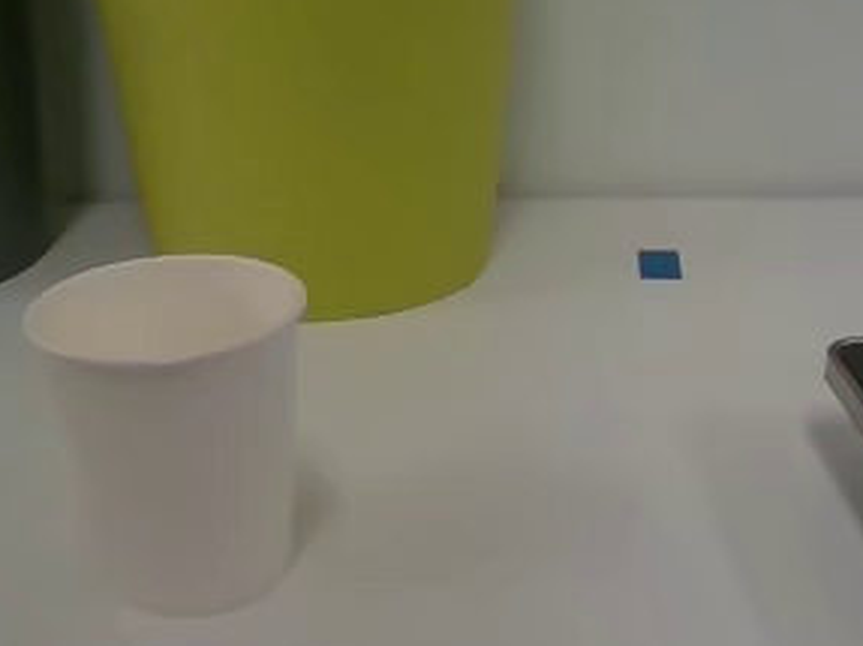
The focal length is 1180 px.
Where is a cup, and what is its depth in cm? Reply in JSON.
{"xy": [172, 428], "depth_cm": 28.6}
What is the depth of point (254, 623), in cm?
32.1
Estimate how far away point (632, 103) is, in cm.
61.7
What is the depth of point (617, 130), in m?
0.624
